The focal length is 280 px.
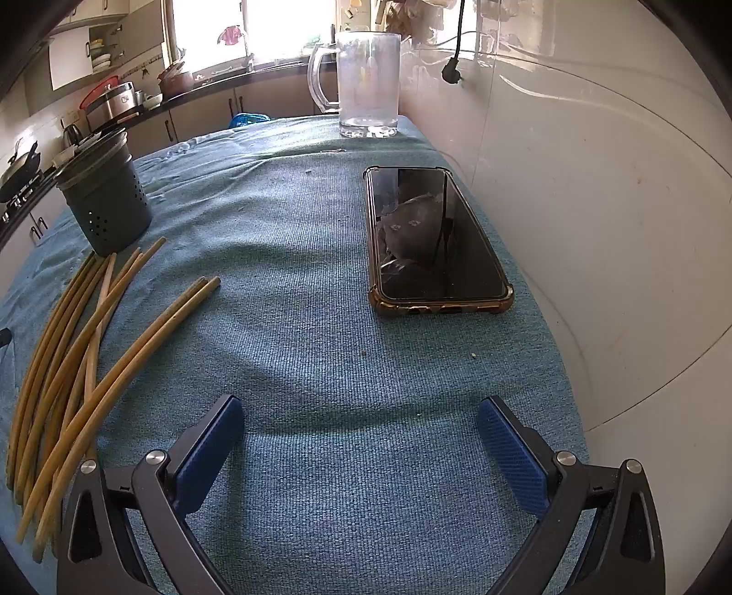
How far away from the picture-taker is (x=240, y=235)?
7.18 inches

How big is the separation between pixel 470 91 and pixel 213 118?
1.23 metres

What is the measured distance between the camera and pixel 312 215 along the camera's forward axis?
19.5 centimetres

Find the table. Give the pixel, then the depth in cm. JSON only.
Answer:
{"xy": [320, 458], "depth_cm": 9.9}

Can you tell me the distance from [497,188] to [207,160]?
1.398 ft

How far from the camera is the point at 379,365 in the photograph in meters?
0.12

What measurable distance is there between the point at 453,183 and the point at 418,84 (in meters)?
0.69

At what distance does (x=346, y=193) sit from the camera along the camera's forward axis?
0.21 metres

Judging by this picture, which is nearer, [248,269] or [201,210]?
[248,269]

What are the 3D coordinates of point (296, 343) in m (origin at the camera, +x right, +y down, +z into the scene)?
(-0.031, 0.013, 0.132)

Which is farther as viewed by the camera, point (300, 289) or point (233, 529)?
point (300, 289)

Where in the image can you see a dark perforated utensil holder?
[105, 202]

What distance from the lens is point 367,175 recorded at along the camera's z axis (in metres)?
0.22

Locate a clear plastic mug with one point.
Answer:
(366, 83)

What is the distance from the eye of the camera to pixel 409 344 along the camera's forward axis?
5.17 inches

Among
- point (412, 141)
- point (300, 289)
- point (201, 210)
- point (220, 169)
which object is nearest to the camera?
point (300, 289)

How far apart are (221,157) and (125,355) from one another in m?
0.29

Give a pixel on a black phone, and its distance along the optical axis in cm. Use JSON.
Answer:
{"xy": [435, 238], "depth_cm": 16.6}

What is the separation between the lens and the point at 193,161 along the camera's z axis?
0.973ft

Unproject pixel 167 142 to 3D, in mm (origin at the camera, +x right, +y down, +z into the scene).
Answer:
(-1011, -913, 1000)

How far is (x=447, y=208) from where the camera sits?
0.19 meters
